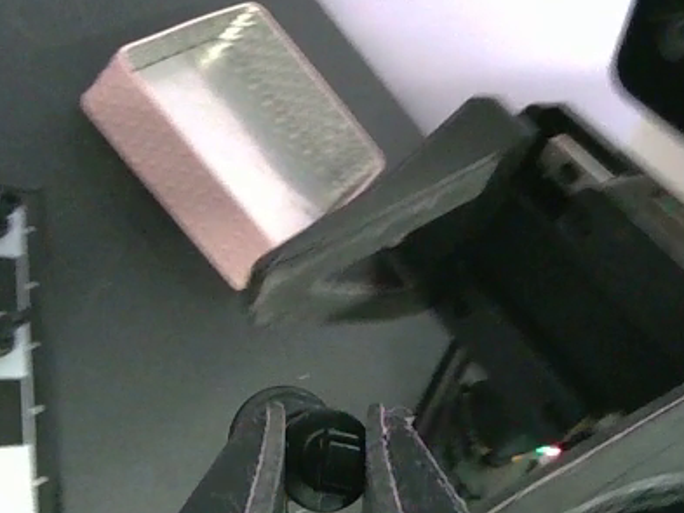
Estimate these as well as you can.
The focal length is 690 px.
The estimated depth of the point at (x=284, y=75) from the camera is 21.9 in.
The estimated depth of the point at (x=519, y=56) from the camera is 27.9 in.
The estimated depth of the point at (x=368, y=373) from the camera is 20.1 in.
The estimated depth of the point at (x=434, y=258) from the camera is 7.3 in.
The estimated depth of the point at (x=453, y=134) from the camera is 6.4 in.
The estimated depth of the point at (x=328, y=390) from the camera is 18.6 in.
